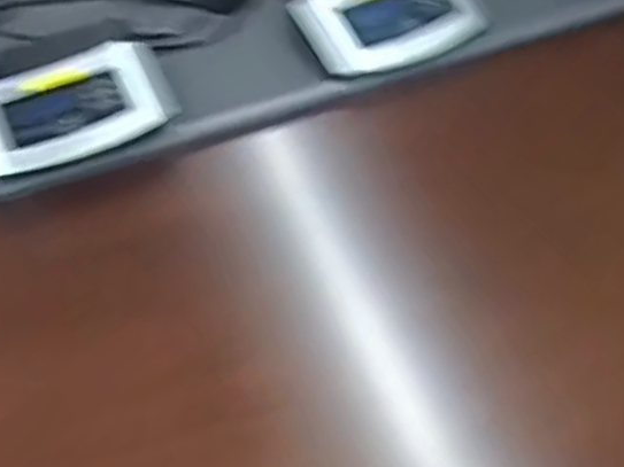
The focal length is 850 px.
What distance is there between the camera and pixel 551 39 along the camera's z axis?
1.010 meters

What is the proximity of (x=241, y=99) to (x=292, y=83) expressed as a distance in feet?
0.236

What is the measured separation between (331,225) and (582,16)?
5.538 ft

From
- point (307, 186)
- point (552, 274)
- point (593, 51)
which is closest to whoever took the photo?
point (593, 51)

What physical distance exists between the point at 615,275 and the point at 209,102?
23.21 inches

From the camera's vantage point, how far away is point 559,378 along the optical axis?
1.298 metres

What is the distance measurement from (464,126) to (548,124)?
13.5cm

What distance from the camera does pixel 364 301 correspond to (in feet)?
8.939

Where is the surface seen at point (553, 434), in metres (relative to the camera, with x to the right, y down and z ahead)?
(0.384, 0.319, 1.354)

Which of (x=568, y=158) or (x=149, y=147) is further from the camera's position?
(x=568, y=158)

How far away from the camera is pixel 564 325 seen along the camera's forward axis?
124.8cm

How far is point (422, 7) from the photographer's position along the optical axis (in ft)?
2.933

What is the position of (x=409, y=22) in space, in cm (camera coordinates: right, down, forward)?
(10.3, -22.3, 89.0)

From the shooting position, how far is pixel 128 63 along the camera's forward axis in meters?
0.855

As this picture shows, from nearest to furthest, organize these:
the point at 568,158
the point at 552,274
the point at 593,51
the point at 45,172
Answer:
the point at 45,172 < the point at 593,51 < the point at 568,158 < the point at 552,274

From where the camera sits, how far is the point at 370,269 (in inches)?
106.21

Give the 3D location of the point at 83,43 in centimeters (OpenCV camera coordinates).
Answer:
(-24.7, -20.6, 92.0)

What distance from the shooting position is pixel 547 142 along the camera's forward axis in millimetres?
1105

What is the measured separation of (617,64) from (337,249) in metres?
1.754

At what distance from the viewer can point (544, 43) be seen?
1.022 meters

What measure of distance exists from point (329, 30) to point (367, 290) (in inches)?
73.50

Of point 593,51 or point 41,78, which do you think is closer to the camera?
point 41,78

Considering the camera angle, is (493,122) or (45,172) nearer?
(45,172)
